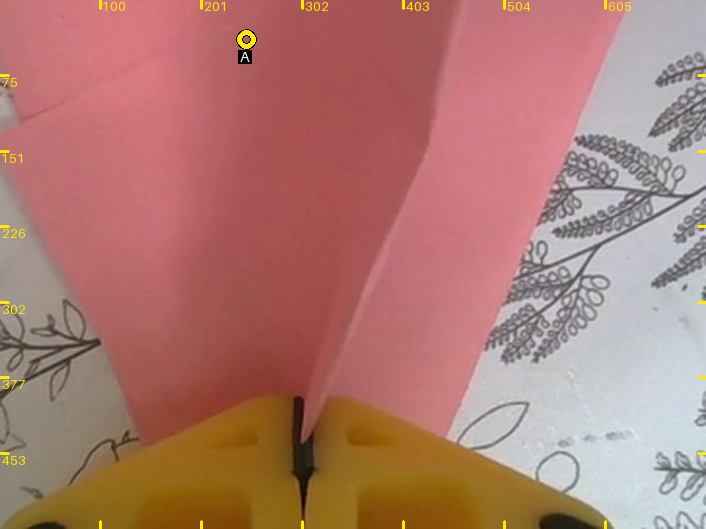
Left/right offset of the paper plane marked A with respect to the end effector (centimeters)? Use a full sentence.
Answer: The off-center distance of the paper plane marked A from the gripper centerline is 0.8 cm left.
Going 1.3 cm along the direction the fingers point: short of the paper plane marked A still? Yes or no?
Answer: Yes.
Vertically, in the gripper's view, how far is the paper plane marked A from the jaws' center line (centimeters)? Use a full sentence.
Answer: Aligning the fingers with the paper plane marked A, as seen in the wrist camera, takes a vertical move of 4.2 cm up.
